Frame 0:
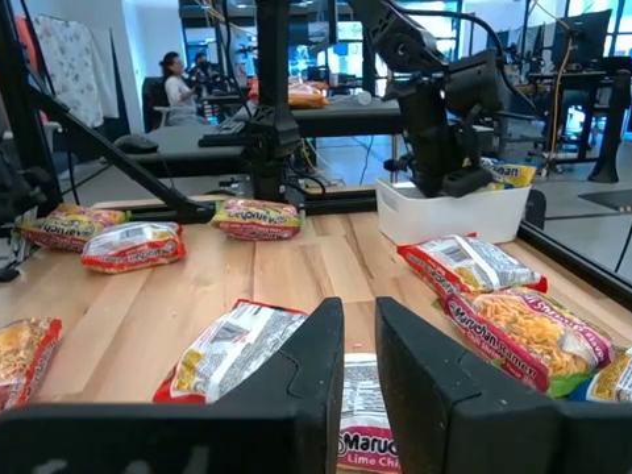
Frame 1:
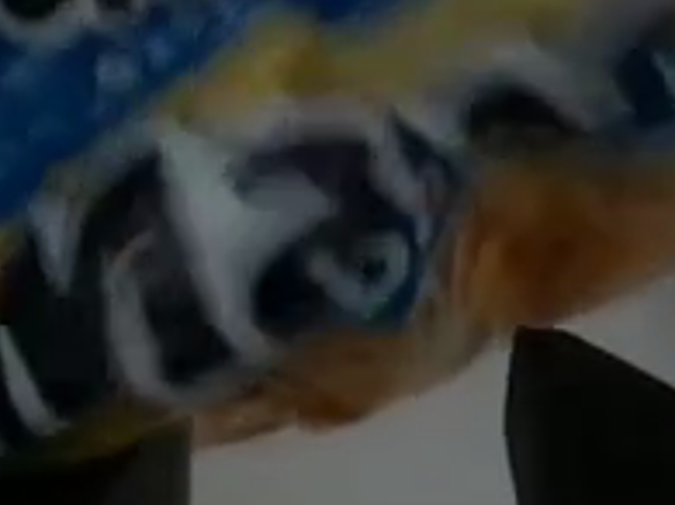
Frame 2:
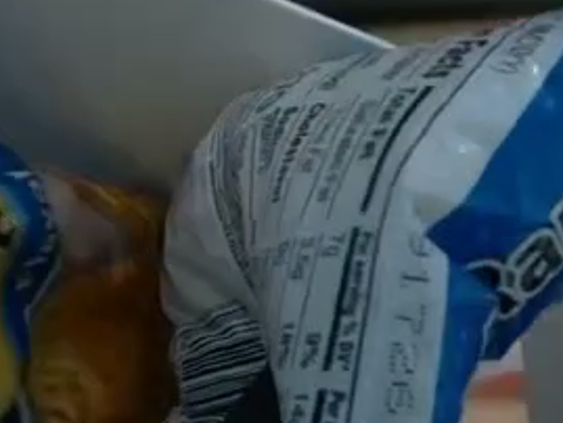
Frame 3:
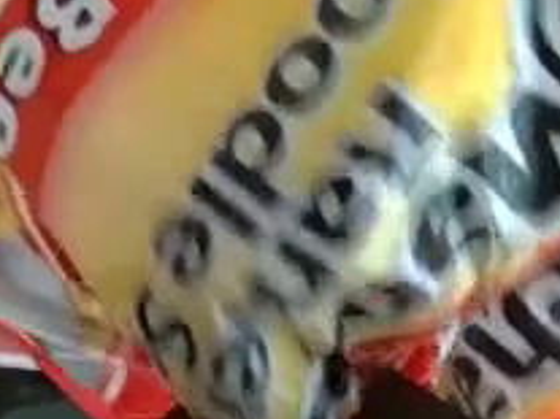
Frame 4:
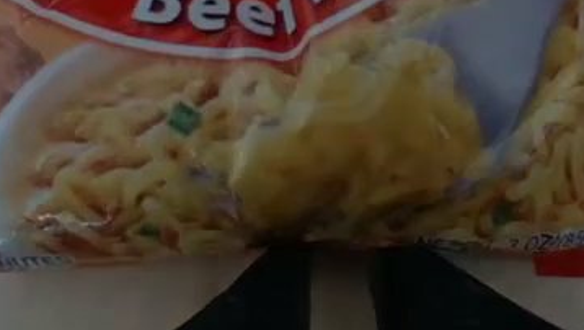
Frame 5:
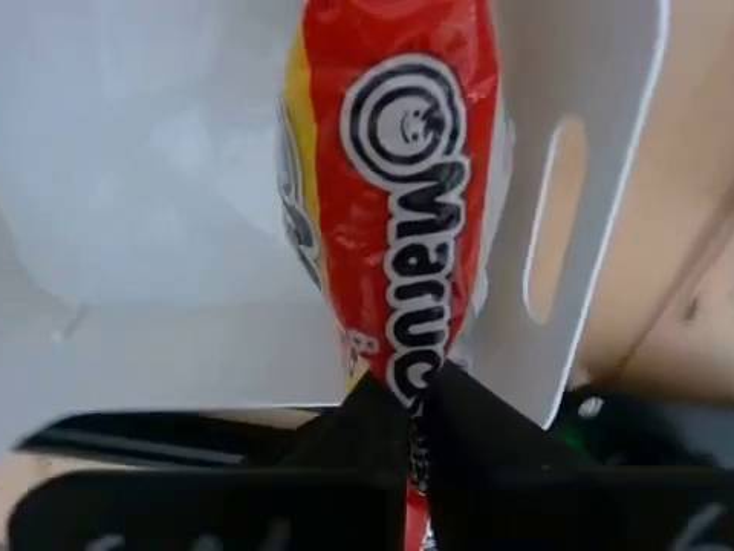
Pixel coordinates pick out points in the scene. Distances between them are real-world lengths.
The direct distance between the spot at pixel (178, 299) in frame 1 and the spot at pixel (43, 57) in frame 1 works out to 1.6 cm.
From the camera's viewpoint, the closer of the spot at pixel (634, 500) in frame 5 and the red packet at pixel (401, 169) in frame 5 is the spot at pixel (634, 500) in frame 5.
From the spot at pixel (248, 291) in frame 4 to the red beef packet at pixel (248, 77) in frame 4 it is 3.1 cm.
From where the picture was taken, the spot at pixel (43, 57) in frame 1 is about 6.3 cm away.
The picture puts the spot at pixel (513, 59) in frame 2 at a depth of 7.7 cm.
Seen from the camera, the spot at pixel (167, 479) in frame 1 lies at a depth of 8.6 cm.
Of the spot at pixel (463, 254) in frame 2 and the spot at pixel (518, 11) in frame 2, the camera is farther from the spot at pixel (518, 11) in frame 2.
